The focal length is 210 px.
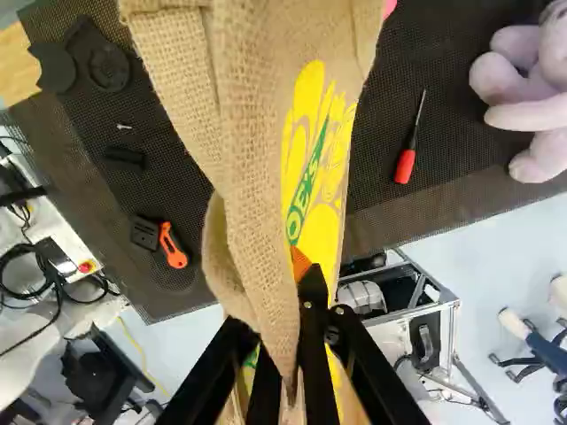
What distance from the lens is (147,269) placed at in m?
0.466

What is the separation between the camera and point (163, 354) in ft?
4.644

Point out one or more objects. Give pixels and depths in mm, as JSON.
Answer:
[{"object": "red screwdriver", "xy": [407, 159], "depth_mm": 400}, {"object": "orange cutter", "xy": [172, 246], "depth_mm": 443}]

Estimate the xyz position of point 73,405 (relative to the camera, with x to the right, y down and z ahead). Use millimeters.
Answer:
(-1626, 1371, 1483)

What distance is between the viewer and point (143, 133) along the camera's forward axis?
37.2 centimetres

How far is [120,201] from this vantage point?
41.0cm

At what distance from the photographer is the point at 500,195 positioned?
46.3 cm

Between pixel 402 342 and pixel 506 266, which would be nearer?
pixel 402 342

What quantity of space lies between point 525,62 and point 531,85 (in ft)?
0.161

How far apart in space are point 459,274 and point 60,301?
1858 millimetres

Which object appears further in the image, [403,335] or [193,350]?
[193,350]

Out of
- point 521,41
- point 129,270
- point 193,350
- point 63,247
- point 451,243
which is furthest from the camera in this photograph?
point 193,350

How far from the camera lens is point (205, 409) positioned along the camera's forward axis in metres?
0.086

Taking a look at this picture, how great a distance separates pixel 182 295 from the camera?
19.61 inches

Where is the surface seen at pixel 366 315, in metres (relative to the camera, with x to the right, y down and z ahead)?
(0.276, 0.352, 0.791)

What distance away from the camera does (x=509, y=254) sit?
1.308 meters

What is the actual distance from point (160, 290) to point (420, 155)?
634mm

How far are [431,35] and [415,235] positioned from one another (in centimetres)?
37.5
